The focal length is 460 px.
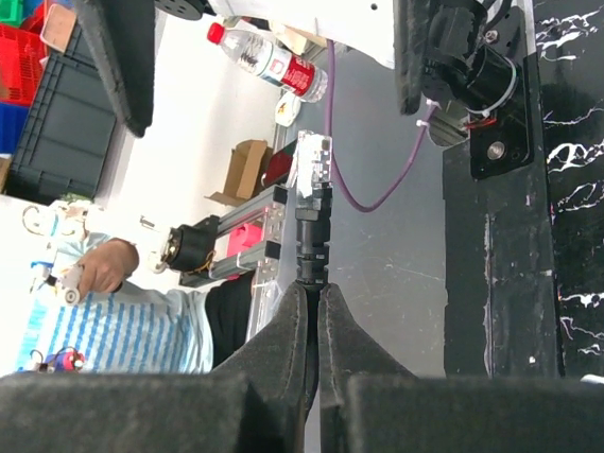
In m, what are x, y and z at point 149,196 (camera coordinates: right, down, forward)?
(-0.655, -0.128, 2.005)

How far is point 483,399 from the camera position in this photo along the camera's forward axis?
0.032 meters

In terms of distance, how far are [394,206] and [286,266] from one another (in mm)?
274

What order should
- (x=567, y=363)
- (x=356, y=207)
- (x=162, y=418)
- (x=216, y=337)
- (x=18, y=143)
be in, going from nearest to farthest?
1. (x=162, y=418)
2. (x=567, y=363)
3. (x=356, y=207)
4. (x=216, y=337)
5. (x=18, y=143)

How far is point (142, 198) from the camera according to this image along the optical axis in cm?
198.9

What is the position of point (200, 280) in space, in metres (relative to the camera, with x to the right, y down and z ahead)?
(-0.238, 0.127, 1.088)

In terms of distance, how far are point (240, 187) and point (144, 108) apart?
75.26 inches

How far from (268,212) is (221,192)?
1.223 meters

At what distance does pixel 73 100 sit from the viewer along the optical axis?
1.977 metres

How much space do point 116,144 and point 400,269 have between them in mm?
1742

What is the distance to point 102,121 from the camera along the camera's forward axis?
200.3cm

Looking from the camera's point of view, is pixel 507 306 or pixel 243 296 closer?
pixel 507 306

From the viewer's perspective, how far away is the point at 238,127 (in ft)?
7.397

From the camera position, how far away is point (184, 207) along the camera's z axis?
2067mm

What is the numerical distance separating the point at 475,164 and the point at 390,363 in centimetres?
46.1

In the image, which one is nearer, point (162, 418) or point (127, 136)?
point (162, 418)

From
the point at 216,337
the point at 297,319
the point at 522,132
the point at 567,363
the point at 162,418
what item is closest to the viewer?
the point at 162,418

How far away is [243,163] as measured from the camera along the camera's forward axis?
6.800ft

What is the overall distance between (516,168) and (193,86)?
198.0cm

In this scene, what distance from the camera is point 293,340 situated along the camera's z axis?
0.093 meters

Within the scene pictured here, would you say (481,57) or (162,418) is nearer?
(162,418)

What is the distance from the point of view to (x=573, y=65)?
0.430m

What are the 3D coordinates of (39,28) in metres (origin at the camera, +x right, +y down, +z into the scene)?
(-1.177, -0.892, 2.105)
